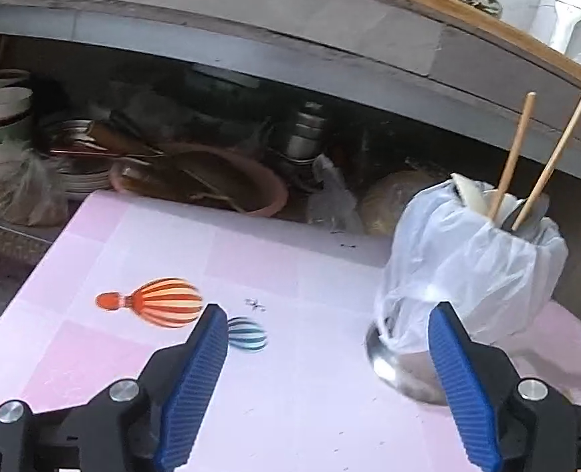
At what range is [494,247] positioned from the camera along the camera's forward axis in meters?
0.250

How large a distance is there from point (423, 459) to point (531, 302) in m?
0.145

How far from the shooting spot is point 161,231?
42.2 cm

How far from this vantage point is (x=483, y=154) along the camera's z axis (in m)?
0.861

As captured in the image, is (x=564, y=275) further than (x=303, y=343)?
Yes

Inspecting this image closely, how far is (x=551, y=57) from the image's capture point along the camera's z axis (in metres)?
0.348

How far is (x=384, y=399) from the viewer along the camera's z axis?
1.040 feet

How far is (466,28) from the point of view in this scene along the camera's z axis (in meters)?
0.326

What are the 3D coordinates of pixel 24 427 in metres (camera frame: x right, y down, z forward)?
(-0.056, 0.040, 0.065)

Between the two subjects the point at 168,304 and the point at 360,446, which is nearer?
the point at 360,446

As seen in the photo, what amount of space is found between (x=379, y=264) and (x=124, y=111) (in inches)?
22.04

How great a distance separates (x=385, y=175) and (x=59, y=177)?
0.552 meters

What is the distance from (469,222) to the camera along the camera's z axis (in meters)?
0.261

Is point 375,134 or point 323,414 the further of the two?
point 375,134

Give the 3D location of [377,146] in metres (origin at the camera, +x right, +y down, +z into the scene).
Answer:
(0.182, -0.187, 0.836)

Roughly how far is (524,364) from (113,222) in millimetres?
471

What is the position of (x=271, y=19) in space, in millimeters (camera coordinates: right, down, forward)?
(-20, -190, 327)

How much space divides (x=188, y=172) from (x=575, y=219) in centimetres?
62.3

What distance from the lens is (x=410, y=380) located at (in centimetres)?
32.6

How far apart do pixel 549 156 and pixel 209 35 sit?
42.1 cm

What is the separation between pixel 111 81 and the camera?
742 mm

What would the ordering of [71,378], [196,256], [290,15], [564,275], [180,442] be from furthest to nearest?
[564,275], [196,256], [290,15], [71,378], [180,442]

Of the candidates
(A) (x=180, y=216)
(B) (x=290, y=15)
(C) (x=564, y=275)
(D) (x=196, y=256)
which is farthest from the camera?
(C) (x=564, y=275)
